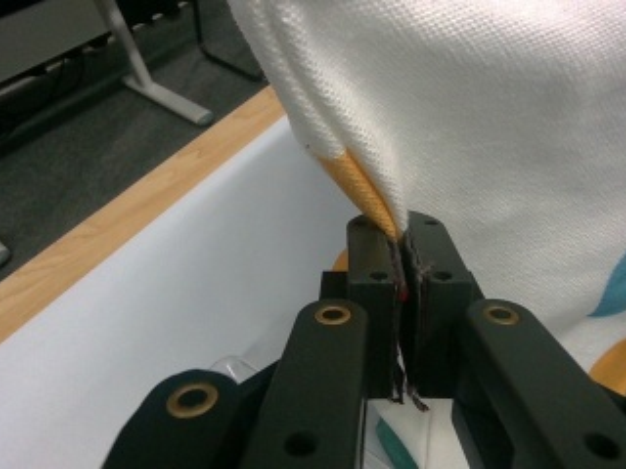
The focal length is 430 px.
**Is it the point at (16,364) or the point at (20,229) that's closer to the camera?**
point at (16,364)

**Order the point at (613,219) and the point at (562,42) by distance to the camera: which is closest?**
point at (562,42)

**What depth would a depth sensor at the camera report for the point at (112,327)? Use millimeters. Number only.**
314

**For this image, determine the depth of the point at (206,213). Use millimeters. Number only.**
374

**Calculate the distance from the point at (6,194) to the point at (112,327). Use millimeters. Number only.**
1388

**Compute the depth of the point at (6,194) in camera coordinates. Use millimeters. Number only.**
1420

